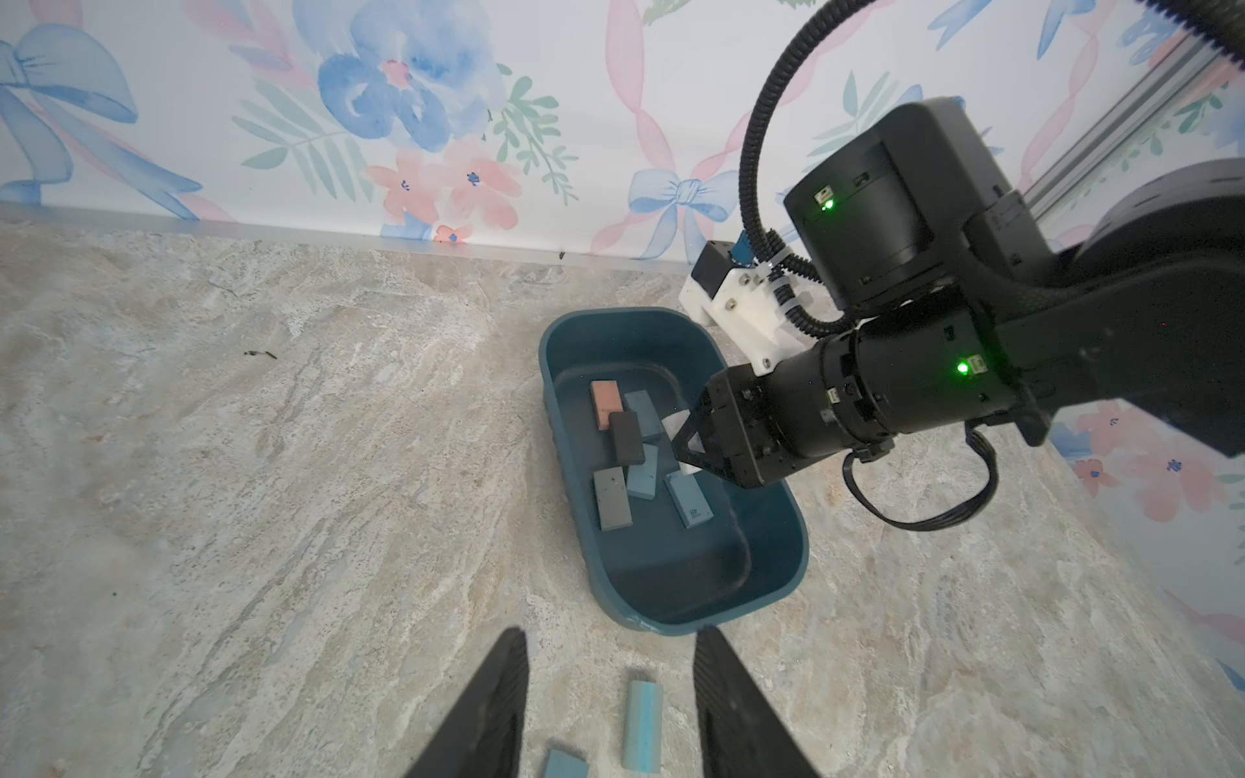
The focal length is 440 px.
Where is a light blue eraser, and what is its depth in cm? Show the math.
Pixel: (637, 400)
Endpoints: (633, 391), (654, 435)
Span in the image = sqrt((654 - 633)**2 + (435 - 391)**2) = 49 px
Physical span ~ 4.3 cm
Distance = focal length * physical span / span in the image = 440 * 4.3 / 49 = 38.6 cm
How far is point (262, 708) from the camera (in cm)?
24.0
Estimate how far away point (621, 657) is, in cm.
29.9
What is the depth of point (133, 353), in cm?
32.4
